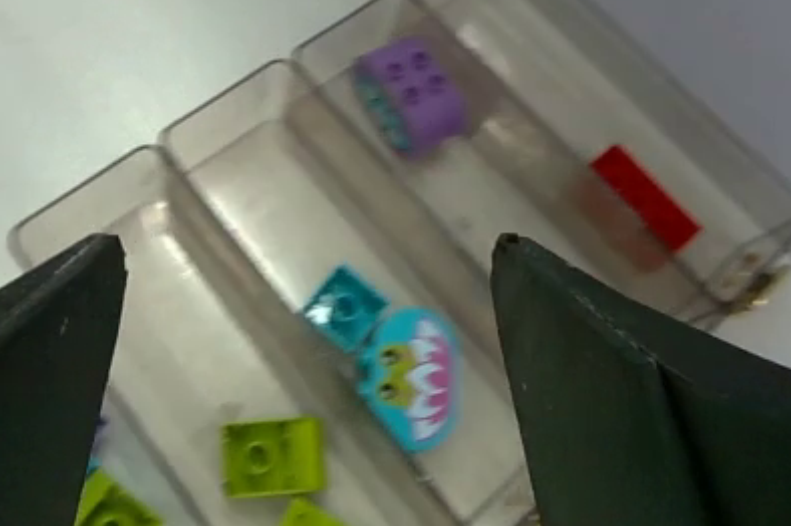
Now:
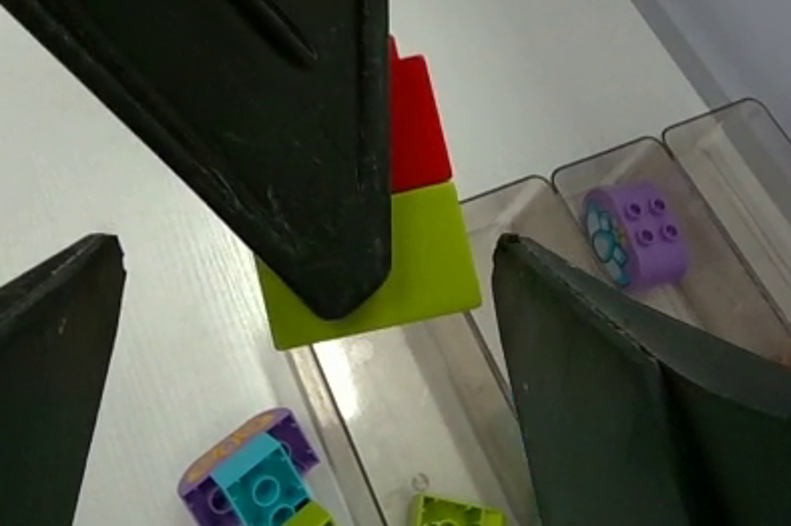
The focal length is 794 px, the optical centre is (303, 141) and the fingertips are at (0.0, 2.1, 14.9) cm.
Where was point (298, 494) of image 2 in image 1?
[90, 463]
